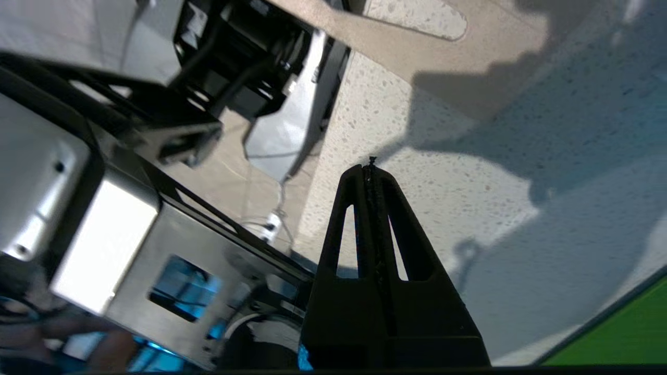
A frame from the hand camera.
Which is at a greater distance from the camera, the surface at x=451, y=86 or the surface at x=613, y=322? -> The surface at x=613, y=322
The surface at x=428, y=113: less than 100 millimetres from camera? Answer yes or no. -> No
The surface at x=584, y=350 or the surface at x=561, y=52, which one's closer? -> The surface at x=561, y=52
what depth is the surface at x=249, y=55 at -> 780 millimetres
